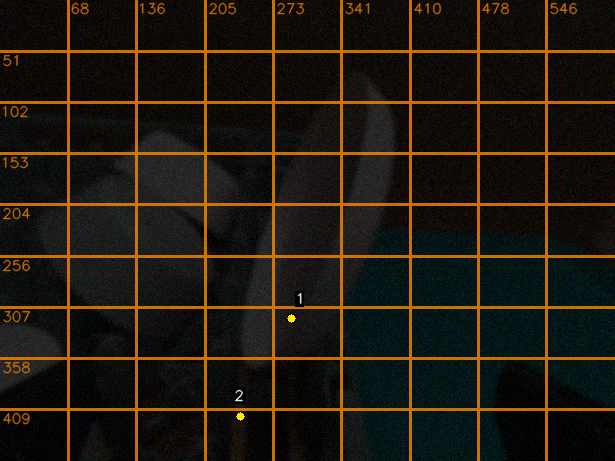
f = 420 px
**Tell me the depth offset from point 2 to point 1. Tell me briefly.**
Approximately 0.047 meters.

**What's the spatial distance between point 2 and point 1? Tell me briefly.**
Roughly 0.067 meters in a straight line.

